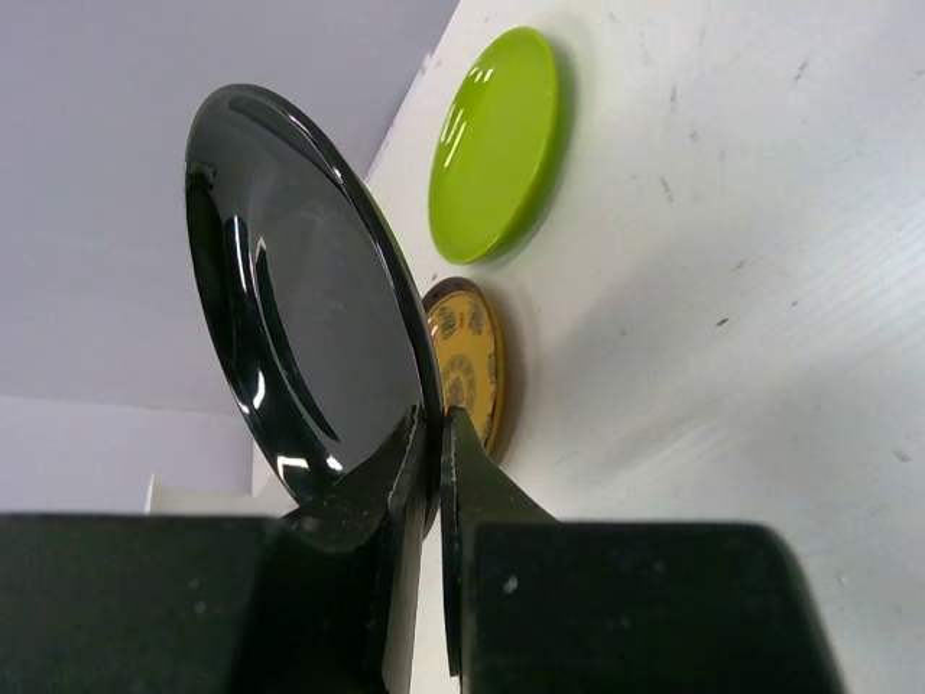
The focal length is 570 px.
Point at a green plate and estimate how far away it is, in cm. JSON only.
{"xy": [496, 148], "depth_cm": 37.1}
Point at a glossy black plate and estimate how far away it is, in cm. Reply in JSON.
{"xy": [310, 297], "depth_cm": 19.8}
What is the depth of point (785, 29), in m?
0.206
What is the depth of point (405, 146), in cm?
55.0
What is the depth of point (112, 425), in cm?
97.1
